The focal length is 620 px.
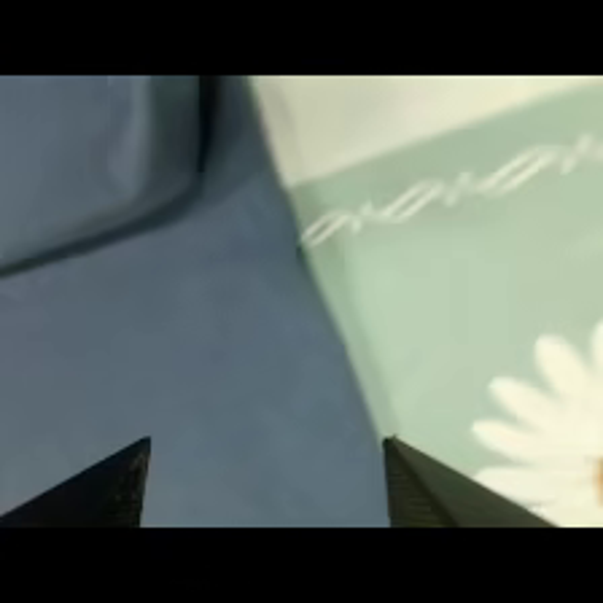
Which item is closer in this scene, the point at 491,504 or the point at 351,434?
the point at 491,504

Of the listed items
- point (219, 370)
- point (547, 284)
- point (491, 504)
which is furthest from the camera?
point (219, 370)

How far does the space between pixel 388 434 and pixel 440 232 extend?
0.292 feet

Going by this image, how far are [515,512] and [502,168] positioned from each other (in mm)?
115

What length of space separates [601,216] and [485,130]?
0.147 ft

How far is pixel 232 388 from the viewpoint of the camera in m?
0.300

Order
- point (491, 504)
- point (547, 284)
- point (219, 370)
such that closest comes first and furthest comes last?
point (491, 504)
point (547, 284)
point (219, 370)

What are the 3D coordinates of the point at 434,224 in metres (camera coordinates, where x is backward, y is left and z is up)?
(-0.219, -0.061, 0.039)

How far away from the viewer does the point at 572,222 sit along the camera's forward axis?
198 mm

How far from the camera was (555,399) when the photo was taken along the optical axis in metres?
0.219

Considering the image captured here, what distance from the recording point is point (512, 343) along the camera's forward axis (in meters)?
0.220

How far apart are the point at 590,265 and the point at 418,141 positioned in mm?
69

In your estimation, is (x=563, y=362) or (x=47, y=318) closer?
(x=563, y=362)

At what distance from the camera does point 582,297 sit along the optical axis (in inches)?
8.02

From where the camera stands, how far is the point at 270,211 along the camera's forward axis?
0.823 ft

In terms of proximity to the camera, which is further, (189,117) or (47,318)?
(47,318)

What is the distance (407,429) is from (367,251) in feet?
0.250

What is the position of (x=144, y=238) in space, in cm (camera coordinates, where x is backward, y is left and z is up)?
(-29.0, 5.5, 4.6)

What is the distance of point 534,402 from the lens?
22.3 cm

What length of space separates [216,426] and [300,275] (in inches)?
3.93

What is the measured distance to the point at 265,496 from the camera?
1.022 ft

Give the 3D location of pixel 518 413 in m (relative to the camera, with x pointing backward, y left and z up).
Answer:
(-0.228, -0.095, -0.029)

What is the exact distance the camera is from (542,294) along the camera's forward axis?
0.689ft
